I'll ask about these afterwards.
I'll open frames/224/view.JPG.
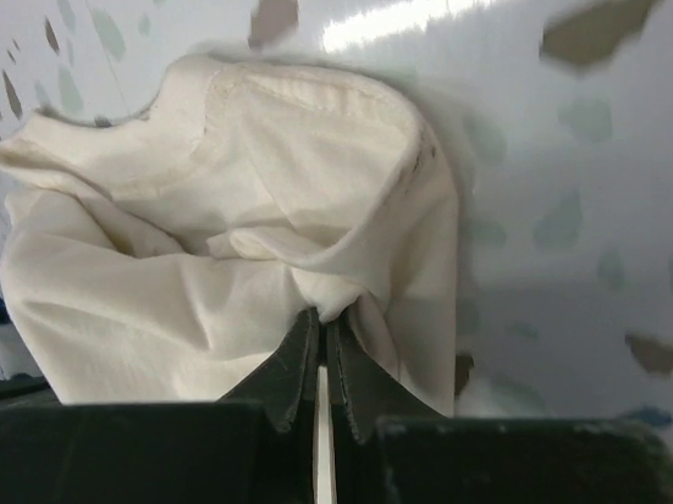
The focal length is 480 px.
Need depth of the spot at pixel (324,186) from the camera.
Approximately 5.3 in
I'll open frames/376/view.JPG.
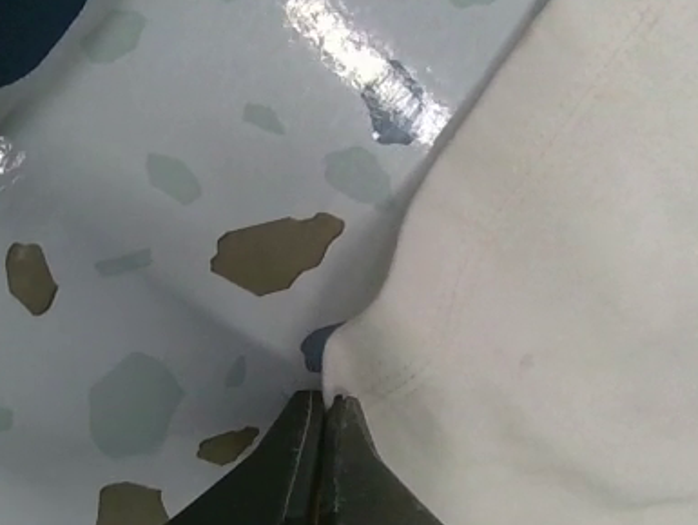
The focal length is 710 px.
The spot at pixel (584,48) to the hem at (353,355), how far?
Approximately 3.1 in
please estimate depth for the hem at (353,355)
Approximately 5.9 in
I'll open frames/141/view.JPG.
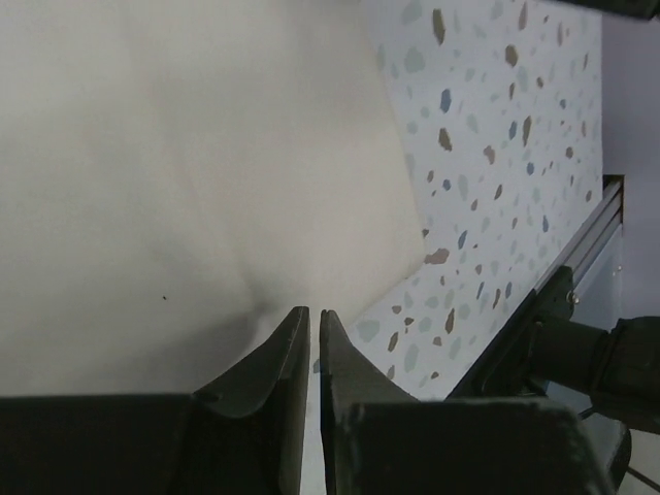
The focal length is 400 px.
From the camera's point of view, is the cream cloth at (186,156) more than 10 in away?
Nope
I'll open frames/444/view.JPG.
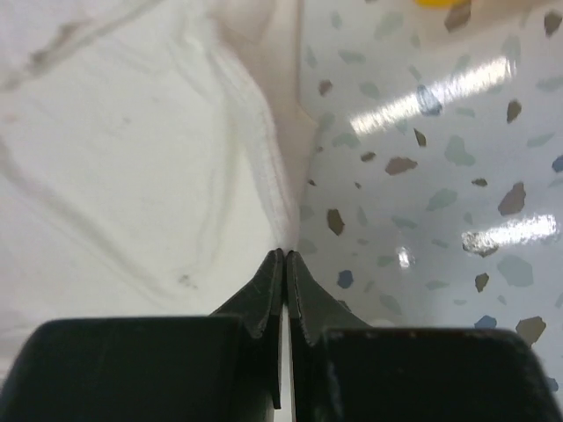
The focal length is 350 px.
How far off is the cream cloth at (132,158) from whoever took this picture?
Approximately 12.7 in
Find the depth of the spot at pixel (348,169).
Approximately 9.9 in
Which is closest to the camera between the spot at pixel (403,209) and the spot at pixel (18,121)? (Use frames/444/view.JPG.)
The spot at pixel (403,209)
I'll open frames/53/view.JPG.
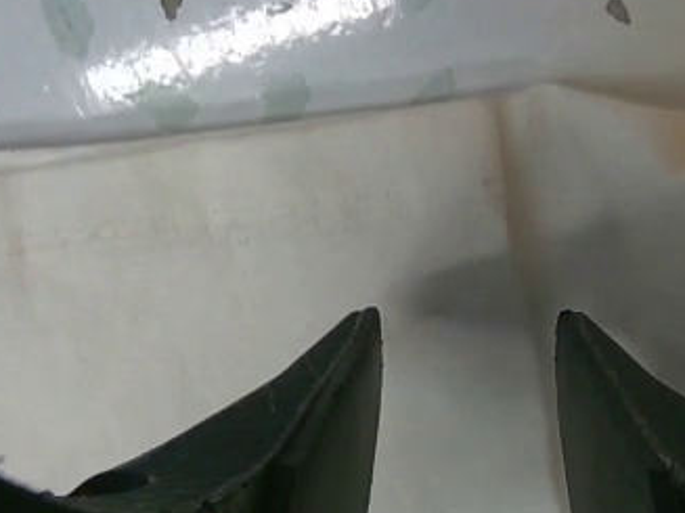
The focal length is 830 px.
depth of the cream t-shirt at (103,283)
Approximately 8.1 in
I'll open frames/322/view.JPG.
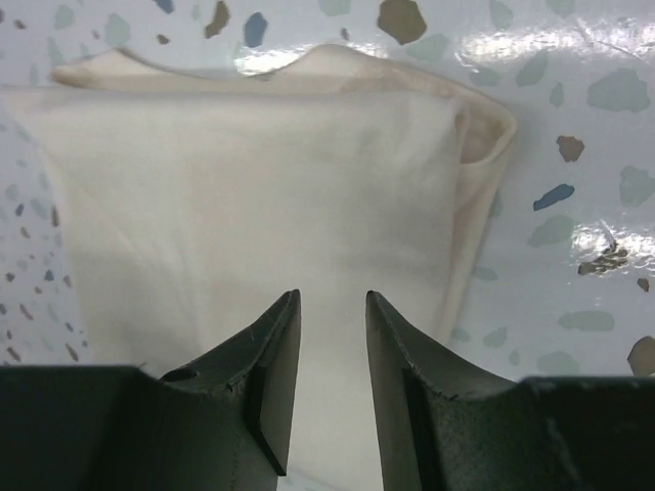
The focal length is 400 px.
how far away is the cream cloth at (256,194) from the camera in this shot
Approximately 8.4 in
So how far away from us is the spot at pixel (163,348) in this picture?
Approximately 11.2 in
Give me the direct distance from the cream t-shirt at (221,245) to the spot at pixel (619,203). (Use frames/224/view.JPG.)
Approximately 4.7 in
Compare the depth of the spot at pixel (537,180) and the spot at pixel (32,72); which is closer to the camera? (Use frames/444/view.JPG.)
The spot at pixel (537,180)
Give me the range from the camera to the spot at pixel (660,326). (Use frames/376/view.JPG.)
Approximately 6.5 in
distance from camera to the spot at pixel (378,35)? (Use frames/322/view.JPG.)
Approximately 6.6 in
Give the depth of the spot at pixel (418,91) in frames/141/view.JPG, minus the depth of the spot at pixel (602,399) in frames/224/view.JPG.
5.5 in
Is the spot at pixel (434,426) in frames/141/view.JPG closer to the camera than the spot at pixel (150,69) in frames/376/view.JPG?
Yep
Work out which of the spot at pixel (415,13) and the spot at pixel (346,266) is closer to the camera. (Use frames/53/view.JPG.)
The spot at pixel (415,13)
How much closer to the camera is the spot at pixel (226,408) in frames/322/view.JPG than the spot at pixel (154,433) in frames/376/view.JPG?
3.7 in
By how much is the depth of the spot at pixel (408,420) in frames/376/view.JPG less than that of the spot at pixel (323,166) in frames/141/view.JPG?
1.1 in
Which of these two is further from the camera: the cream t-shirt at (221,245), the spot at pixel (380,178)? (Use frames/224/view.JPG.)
The cream t-shirt at (221,245)
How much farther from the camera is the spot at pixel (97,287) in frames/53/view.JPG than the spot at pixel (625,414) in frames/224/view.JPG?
3.8 in
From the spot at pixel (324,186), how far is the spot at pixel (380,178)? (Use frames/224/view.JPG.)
Approximately 0.7 in
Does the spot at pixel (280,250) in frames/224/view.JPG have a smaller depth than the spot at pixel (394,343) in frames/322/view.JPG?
Nope
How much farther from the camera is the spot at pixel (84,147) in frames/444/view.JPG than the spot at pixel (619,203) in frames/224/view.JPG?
9.8 in
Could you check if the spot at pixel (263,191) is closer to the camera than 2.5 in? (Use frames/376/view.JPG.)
Nope
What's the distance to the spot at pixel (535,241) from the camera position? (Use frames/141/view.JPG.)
Approximately 15.9 in
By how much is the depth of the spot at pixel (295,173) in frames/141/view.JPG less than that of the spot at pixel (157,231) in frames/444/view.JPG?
6.1 in
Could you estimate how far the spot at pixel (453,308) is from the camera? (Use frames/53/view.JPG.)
Approximately 6.6 in
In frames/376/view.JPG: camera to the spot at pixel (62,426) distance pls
Approximately 5.5 in
